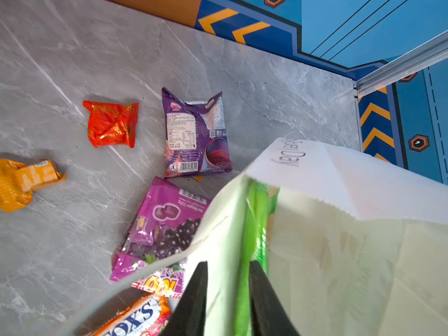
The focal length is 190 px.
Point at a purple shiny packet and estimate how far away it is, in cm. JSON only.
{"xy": [197, 142], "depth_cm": 33.6}
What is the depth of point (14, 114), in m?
0.283
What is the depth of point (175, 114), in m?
0.330
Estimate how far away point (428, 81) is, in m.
0.514
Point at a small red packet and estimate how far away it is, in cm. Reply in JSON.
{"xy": [113, 118], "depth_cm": 31.0}
